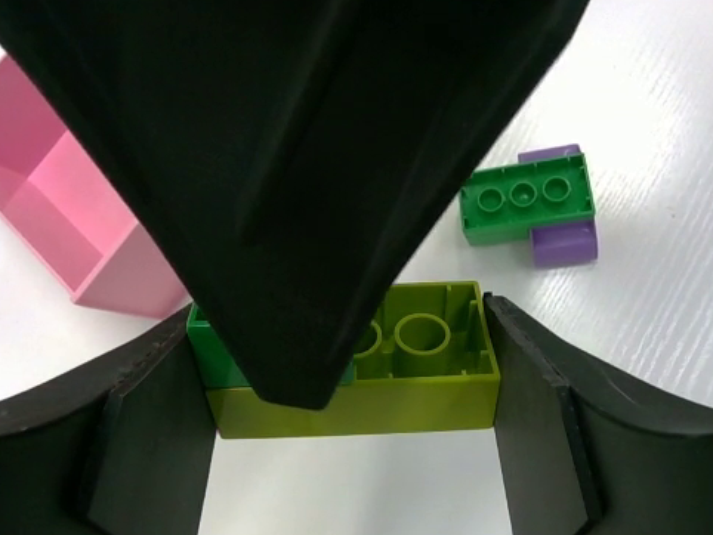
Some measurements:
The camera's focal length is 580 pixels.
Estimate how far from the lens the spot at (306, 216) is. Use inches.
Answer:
3.2 in
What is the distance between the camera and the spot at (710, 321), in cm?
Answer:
26.7 cm
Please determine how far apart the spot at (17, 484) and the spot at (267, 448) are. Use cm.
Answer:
26.9 cm
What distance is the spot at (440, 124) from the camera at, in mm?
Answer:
74 mm
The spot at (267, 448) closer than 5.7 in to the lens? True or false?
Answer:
false
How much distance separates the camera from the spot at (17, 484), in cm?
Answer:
6.4 cm
